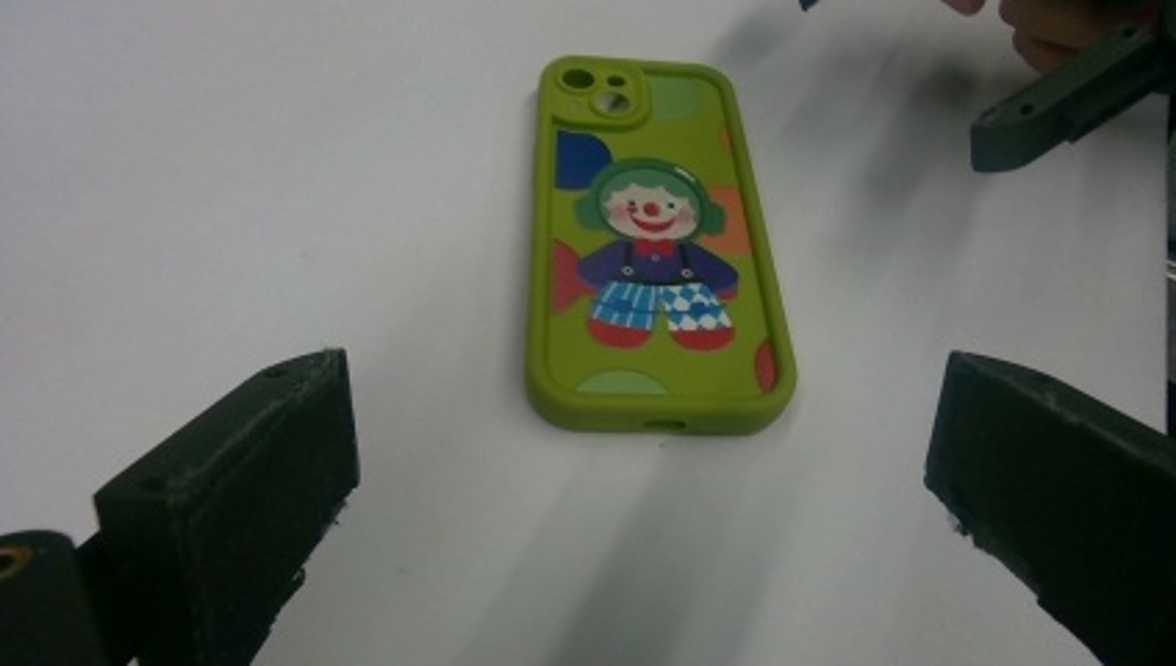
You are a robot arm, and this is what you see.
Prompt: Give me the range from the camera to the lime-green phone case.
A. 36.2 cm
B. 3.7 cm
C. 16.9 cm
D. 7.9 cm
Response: C

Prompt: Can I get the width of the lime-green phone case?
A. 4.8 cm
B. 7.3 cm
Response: B

